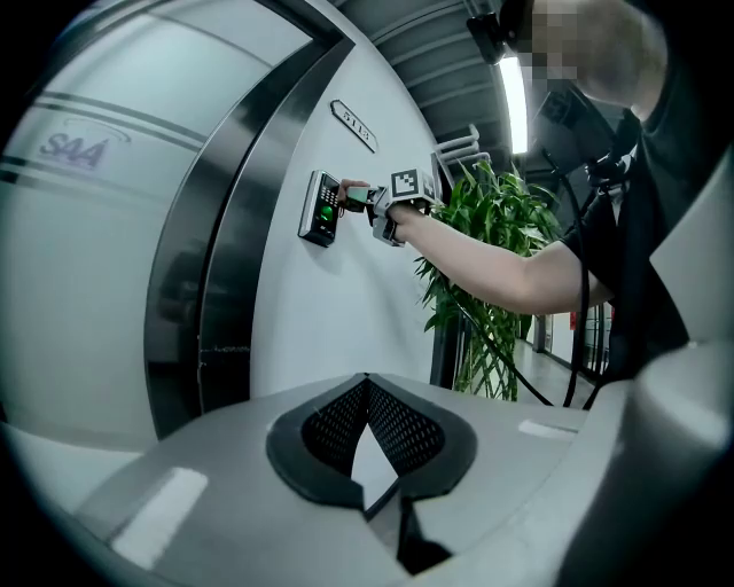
Query: The cloth at (x=353, y=192) closer than the spot at (x=360, y=252)?
A) No B) Yes
Result: B
Query: Let me know the depth of the keypad at (x=320, y=208).
A) 80.8 centimeters B) 16.7 centimeters C) 36.7 centimeters D) 177.7 centimeters
Result: C
Query: Find the depth of the spot at (x=491, y=237).
A) 131.9 centimeters B) 85.9 centimeters C) 55.9 centimeters D) 36.4 centimeters
Result: C
